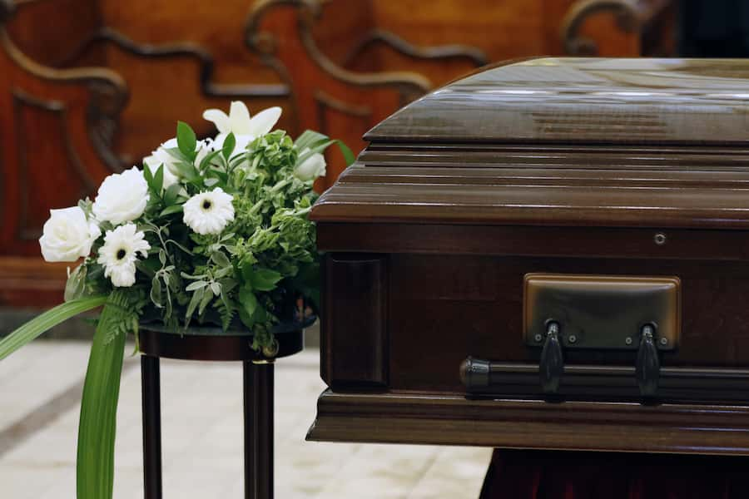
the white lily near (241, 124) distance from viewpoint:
3.06 m
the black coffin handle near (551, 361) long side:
0.09 m
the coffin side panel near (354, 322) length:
0.18 m
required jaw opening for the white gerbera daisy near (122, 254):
0.09 m
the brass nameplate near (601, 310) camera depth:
2.46 m
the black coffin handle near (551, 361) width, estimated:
0.03 m
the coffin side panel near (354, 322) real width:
0.08 m
